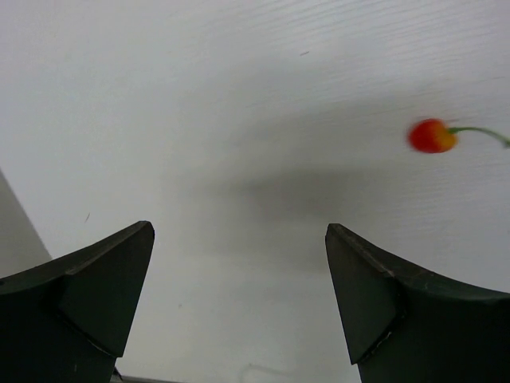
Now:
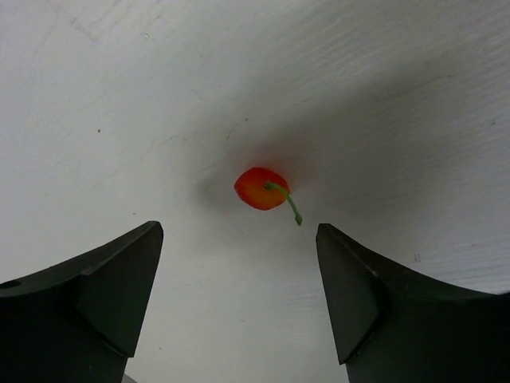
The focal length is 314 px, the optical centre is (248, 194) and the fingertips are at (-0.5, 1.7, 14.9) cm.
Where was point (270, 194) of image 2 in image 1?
[450, 137]
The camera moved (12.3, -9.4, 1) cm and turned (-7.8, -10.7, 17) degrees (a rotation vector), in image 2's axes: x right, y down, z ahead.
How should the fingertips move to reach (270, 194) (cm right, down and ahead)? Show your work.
Same point in image 1: (450, 137)
Lens distortion: small
Corrected for the turn = (450, 137) rotated by (7.8, 10.7, -17) degrees = (519, -1)
Parallax in x = 519 - 270 = 249 px
Pixels from centre = 519 - 248 = 271 px
Depth = (focal length * move right - pixels from centre * move ahead) / parallax = (314 * 12.3 - 271 * 1) / 249 = (3862.2 - 271) / 249 = 3591.2 / 249 = 14.4 cm
Right of the camera = (x - centre x) * depth / focal length = (270 - 248) * 14.4 / 314 = 1.0 cm
Down from the camera = (y - centre y) * depth / focal length = (194 - 194) * 14.4 / 314 = 0.0 cm
Offset = (right, down, depth) - fingertips = (1.0, 0.0, 14.4) - (-0.5, 1.7, 14.9) = (1.5, -1.7, -0.5) cm
Between the fingers? maybe
